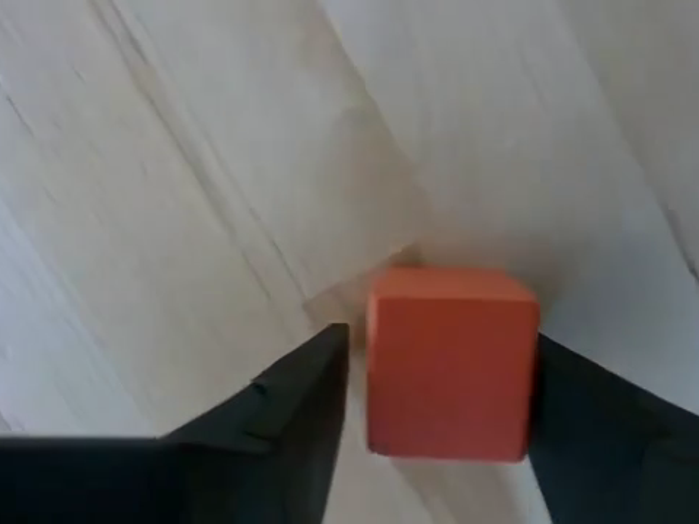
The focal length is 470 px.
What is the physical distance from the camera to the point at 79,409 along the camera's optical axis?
0.419ft

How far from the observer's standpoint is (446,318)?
3.17 inches

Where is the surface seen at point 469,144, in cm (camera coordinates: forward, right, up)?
(10.3, 2.7, 2.6)

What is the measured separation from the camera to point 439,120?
0.104 m

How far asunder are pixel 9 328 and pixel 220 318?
5.6 centimetres

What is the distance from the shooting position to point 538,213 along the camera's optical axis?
0.103m

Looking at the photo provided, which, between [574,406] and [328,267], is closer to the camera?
[574,406]

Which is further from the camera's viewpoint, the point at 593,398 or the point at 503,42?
the point at 503,42

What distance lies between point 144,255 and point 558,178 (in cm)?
9.9

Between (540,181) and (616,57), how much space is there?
0.030 meters

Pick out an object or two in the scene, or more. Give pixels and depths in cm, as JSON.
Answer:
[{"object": "orange-red cube", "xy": [449, 380], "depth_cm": 8.2}]

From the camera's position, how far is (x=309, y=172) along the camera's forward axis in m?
0.110

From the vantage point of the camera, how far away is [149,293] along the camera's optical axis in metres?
0.120

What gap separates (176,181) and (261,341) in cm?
4.3

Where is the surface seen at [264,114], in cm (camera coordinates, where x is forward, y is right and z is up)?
(10.9, -1.9, 3.4)

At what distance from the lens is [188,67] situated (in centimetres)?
11.1

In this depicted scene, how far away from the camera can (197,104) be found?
112 mm
